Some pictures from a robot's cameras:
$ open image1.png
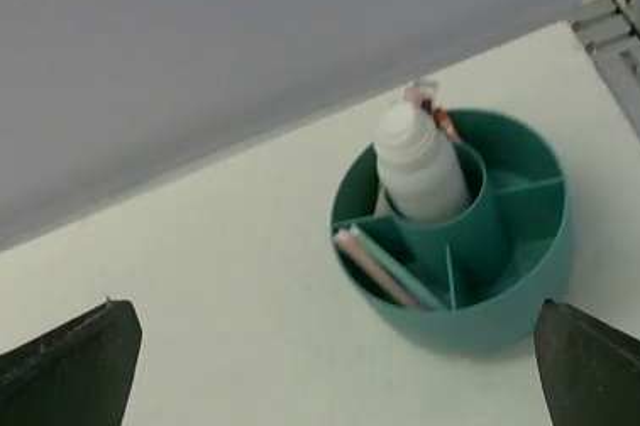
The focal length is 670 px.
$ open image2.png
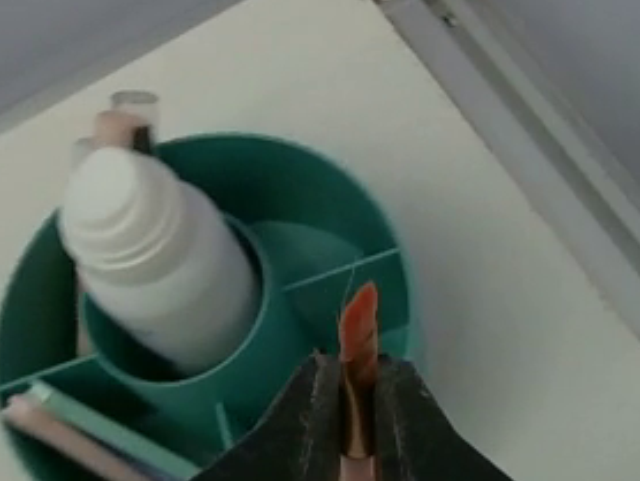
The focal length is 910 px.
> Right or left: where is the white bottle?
left
